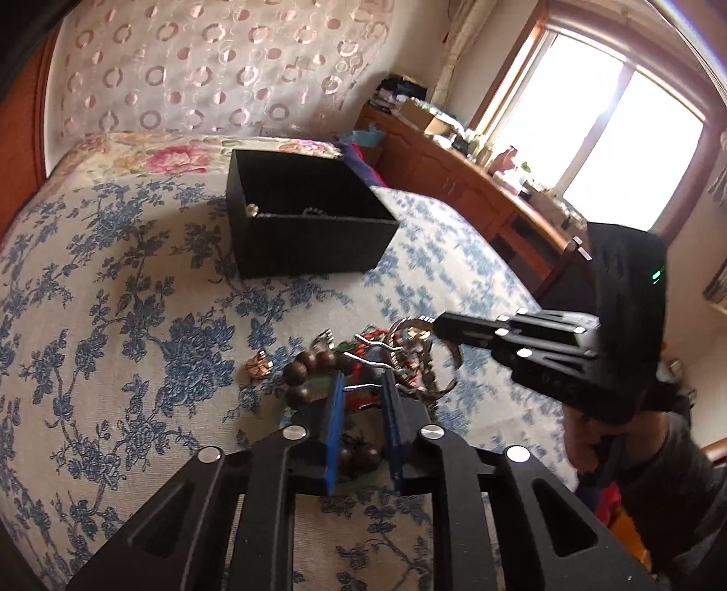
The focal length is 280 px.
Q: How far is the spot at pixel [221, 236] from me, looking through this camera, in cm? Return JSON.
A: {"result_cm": 21.8}
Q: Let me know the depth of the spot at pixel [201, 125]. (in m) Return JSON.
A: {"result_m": 1.373}
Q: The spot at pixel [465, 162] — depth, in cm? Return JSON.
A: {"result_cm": 131.9}
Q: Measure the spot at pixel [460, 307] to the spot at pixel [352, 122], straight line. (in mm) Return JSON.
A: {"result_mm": 2219}
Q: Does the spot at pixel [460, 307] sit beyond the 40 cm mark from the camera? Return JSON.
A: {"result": false}
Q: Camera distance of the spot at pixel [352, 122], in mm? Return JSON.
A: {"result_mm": 1903}
